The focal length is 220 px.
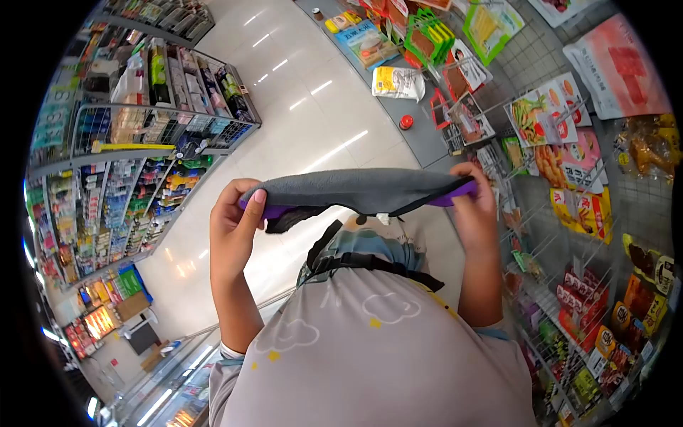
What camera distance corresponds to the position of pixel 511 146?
700 millimetres

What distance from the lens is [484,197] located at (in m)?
0.257

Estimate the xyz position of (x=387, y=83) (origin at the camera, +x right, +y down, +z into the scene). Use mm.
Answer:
(181, -797, 1156)

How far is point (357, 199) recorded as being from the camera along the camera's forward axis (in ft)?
1.046

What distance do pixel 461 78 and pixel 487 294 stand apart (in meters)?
0.740

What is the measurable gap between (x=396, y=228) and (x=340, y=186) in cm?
31.4

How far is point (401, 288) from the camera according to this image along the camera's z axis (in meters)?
0.289

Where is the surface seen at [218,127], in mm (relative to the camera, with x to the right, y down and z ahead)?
(-873, -540, 1083)

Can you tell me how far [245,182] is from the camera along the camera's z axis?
243mm

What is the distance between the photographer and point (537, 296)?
932mm

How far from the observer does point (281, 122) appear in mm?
1493

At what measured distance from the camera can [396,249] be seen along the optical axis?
43.1cm

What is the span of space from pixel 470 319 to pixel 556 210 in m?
0.545

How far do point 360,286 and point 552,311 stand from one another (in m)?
1.188

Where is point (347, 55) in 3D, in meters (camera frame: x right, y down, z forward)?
(-0.067, -1.071, 1.185)

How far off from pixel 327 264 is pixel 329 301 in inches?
4.16

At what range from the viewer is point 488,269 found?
0.286 meters

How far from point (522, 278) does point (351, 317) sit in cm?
132.1
